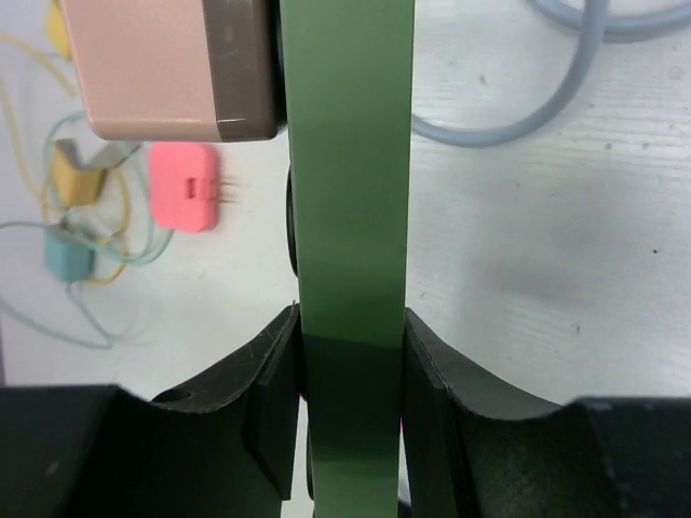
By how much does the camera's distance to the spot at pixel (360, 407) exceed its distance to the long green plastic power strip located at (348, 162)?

1 in.

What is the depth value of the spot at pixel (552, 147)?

8 in.

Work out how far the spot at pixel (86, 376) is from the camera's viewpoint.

18 in.

